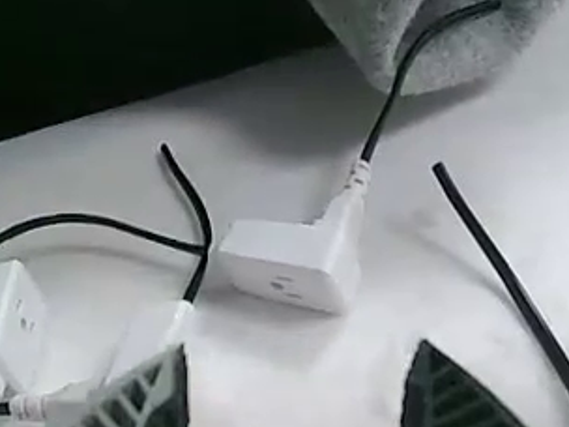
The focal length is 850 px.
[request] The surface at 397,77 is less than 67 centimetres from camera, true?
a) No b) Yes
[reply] b
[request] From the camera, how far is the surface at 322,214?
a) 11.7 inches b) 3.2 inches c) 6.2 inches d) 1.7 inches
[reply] a
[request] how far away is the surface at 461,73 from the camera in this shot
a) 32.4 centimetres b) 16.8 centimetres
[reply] a
